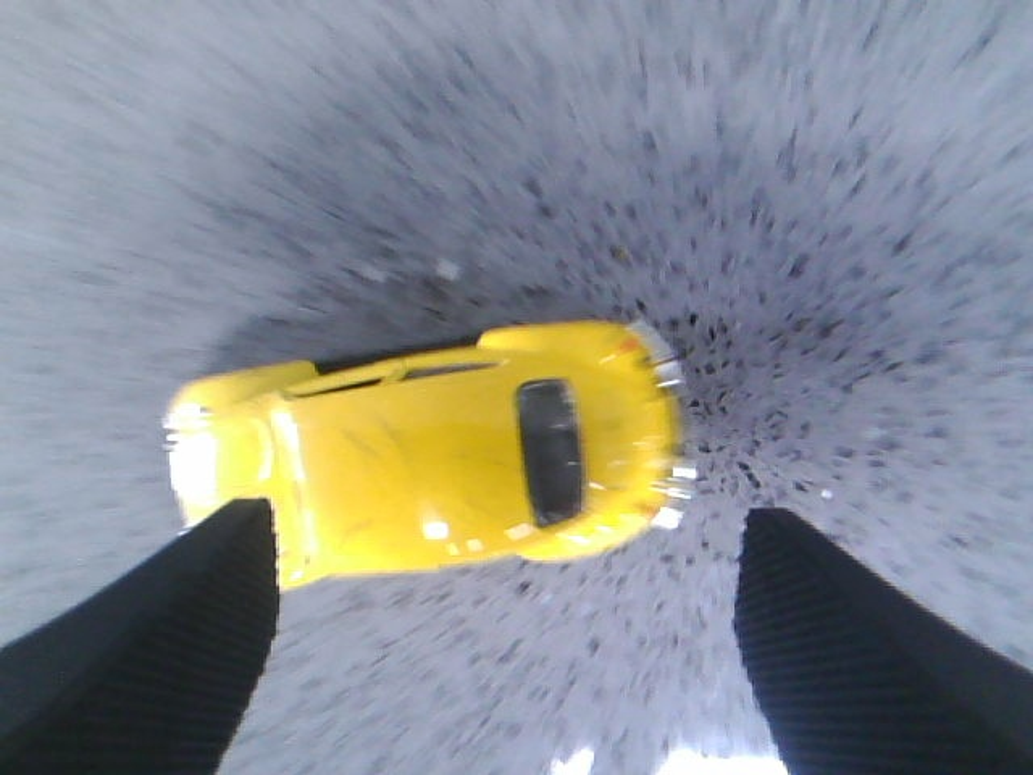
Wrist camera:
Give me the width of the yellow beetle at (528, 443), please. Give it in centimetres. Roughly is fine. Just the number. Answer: 4
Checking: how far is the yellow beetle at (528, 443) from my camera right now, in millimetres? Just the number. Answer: 136
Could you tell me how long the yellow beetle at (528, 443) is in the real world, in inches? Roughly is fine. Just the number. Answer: 4
